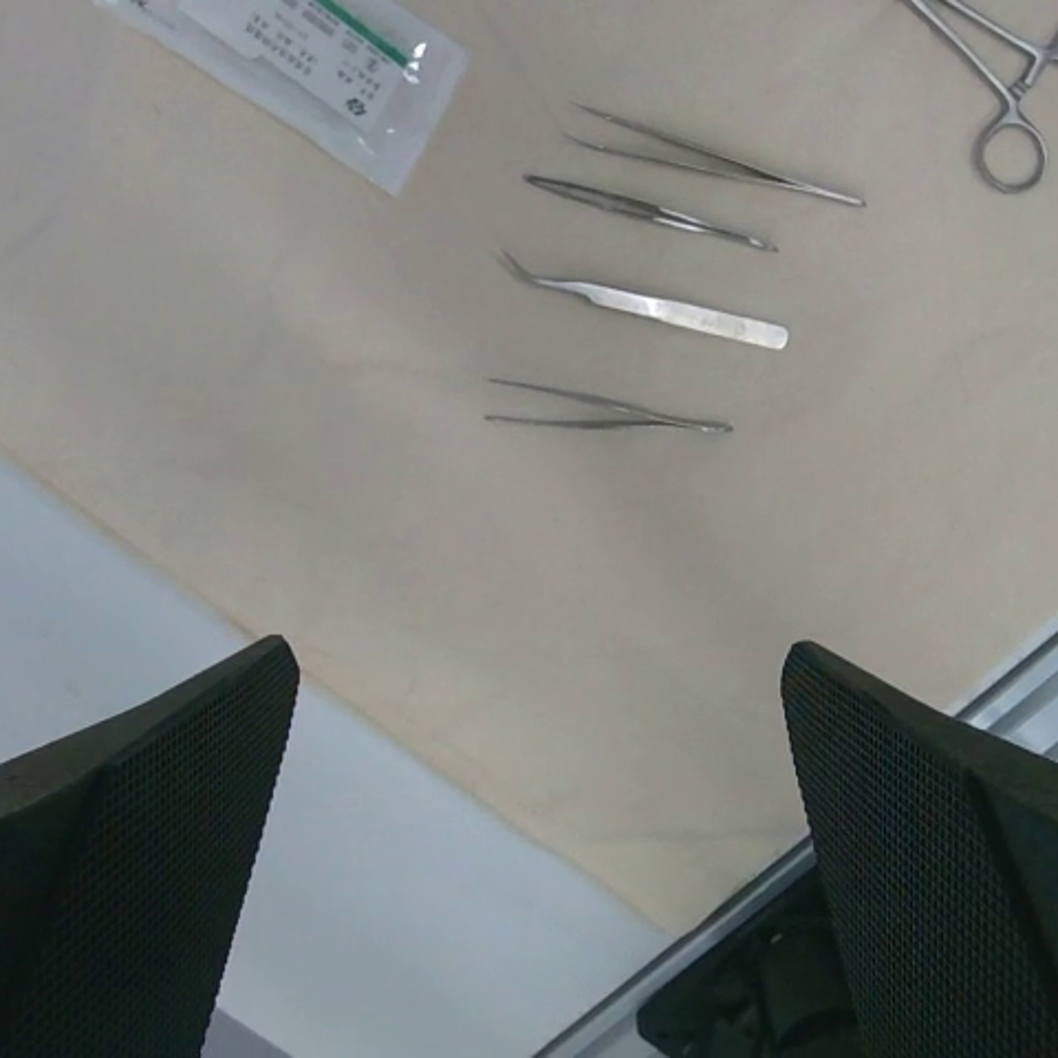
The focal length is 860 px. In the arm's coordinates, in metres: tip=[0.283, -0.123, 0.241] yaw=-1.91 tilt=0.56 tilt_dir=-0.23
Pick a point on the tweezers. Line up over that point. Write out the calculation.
Tweezers: at (642, 298)
Where the gripper would land: (575, 423)
Error right in the image: about 0.027 m
Error up in the image: about 0.051 m
Image right, in the arm's axes = (cos(yaw), sin(yaw)) = (cos(-1.91), sin(-1.91)) = (-0.333, -0.943)
Image up, in the arm's axes = (-sin(yaw), cos(yaw)) = (0.943, -0.333)
Move = error right * image right + error up * image up = 0.027 * (-0.333, -0.943) + 0.051 * (0.943, -0.333) = (0.039, -0.042) m
New position = tip + move = (0.283, -0.123) + (0.039, -0.042) = (0.322, -0.165) m
Distance to move = sqrt(0.039^2 + (-0.042)^2) = 0.057 m
Already lined up (within 0.02 m)? 0.057 >= 0.02, so no
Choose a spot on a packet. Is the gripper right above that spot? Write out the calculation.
Packet: at (298, 58)
Where the gripper would land: (575, 423)
Error right in the image: about -0.106 m
Error up in the image: about 0.138 m
Image right, in the arm's axes = (cos(yaw), sin(yaw)) = (cos(-1.91), sin(-1.91)) = (-0.333, -0.943)
Image up, in the arm's axes = (-sin(yaw), cos(yaw)) = (0.943, -0.333)
Move = error right * image right + error up * image up = -0.106 * (-0.333, -0.943) + 0.138 * (0.943, -0.333) = (0.165, 0.054) m
New position = tip + move = (0.283, -0.123) + (0.165, 0.054) = (0.448, -0.069) m
Distance to move = sqrt(0.165^2 + 0.054^2) = 0.174 m
Lined up (within 0.02 m)? 0.174 >= 0.02, so no
